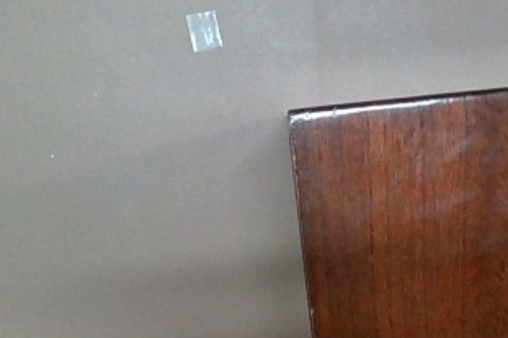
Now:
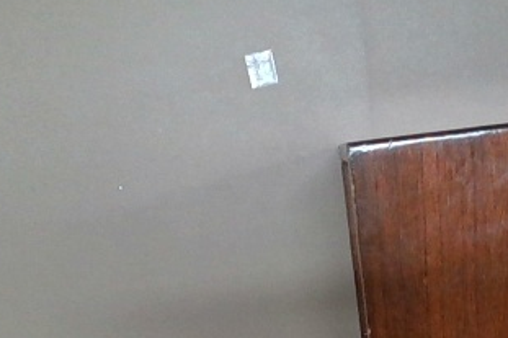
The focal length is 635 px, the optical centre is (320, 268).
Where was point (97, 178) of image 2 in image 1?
[26, 146]
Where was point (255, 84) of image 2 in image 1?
[197, 47]
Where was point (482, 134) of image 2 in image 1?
[432, 103]
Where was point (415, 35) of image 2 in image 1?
out of view
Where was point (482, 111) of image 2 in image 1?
[436, 82]
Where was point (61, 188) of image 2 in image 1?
out of view
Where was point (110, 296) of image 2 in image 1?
[43, 272]
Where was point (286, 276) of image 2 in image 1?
[231, 252]
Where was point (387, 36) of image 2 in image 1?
out of view
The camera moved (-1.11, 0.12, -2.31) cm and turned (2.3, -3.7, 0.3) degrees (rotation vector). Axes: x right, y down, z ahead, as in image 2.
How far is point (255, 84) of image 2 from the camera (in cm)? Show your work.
In image 1: (197, 47)
Lens distortion: small
Without the rotation = (197, 47) rotated by (-2.3, 3.7, -0.3) degrees = (239, 78)
Disparity in x = 239 - 255 = -16 px
Pixels from centre = 239 - 320 = -81 px
Depth = (focal length × move right - pixels from centre × move ahead) / disparity = (635 × (-1.11) - (-81) × (-2.31)) / (-16) = (-704.85 - 187.11) / (-16) = -891.96 / (-16) = 55.7 cm
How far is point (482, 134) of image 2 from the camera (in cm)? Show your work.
In image 1: (432, 103)
Lens distortion: small
Without the rotation = (432, 103) rotated by (-2.3, 3.7, -0.3) degrees = (473, 127)
Disparity in x = 473 - 482 = -9 px, too small to triangulate
Depth by eye ≈ 36.0 cm
